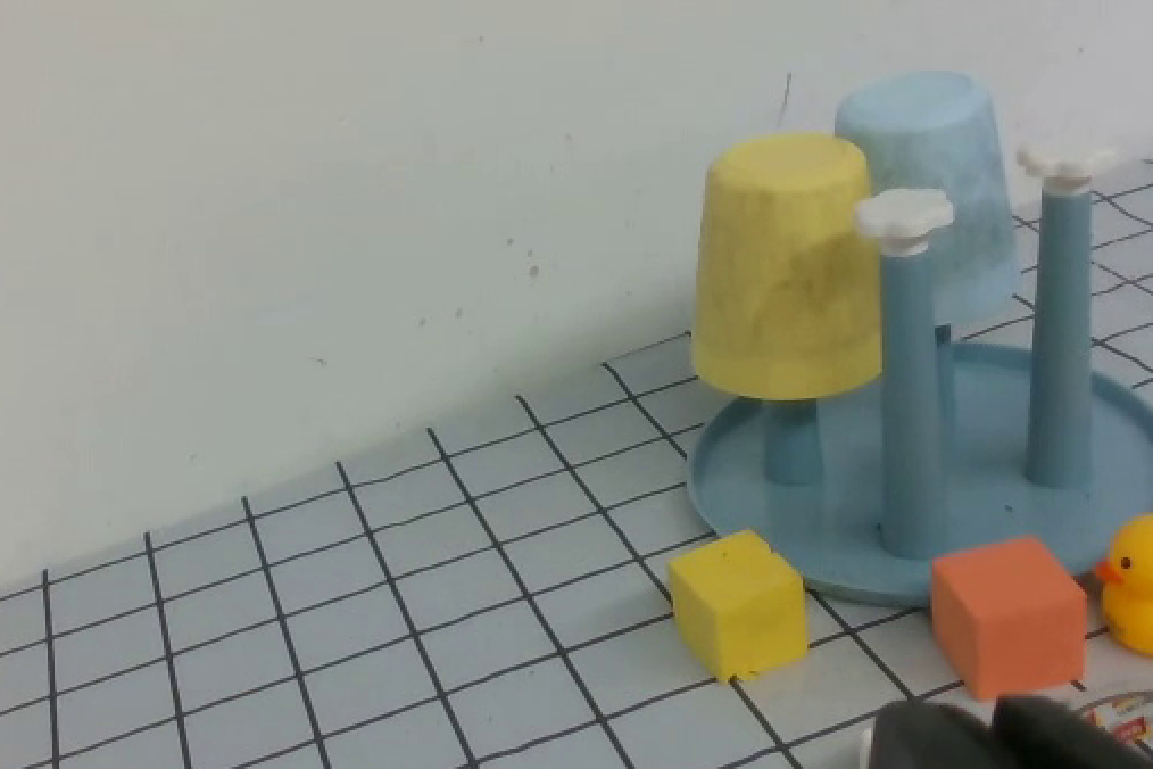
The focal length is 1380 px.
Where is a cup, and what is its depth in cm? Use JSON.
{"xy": [931, 162], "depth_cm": 51.8}
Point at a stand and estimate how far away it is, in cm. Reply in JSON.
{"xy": [988, 460], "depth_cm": 56.4}
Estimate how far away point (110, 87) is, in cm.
55.4
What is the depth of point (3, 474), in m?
0.607
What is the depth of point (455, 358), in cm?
67.2
